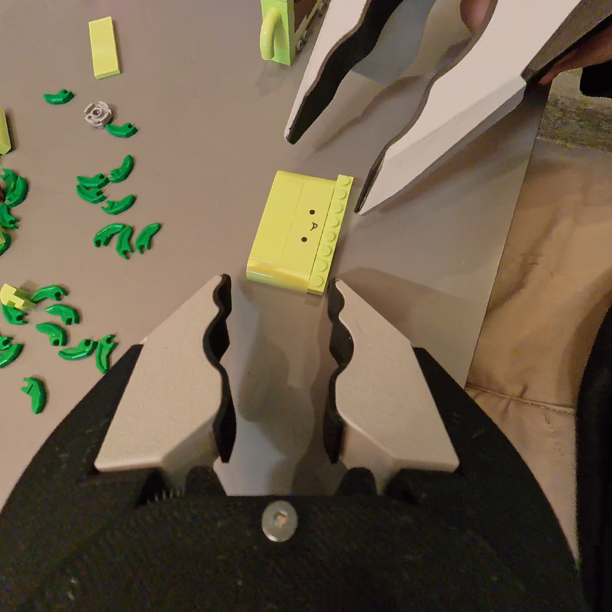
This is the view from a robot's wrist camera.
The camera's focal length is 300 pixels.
Prompt: Check which of the brown-and-lime build near (x=295, y=10) and pixel (x=21, y=432) is farther from the camera.
Response: the brown-and-lime build near (x=295, y=10)

Prompt: Which is the closer of the two, pixel (x=264, y=383) or pixel (x=178, y=341)?
Response: pixel (x=178, y=341)

Prompt: Say the depth of pixel (x=14, y=208).
Response: 17.1 cm

Prompt: whats closer to the camera pixel (x=604, y=117) or pixel (x=440, y=152)
Response: pixel (x=440, y=152)

Prompt: Can you tell how far pixel (x=321, y=514) is from the camera?
Response: 5.0 cm

Prompt: Estimate the true distance between the brown-and-lime build near (x=295, y=10) and pixel (x=604, y=117).
Response: 127.3 cm

Prompt: For the log: distance between pixel (x=14, y=208) and pixel (x=321, y=514)?
Response: 23.2 cm

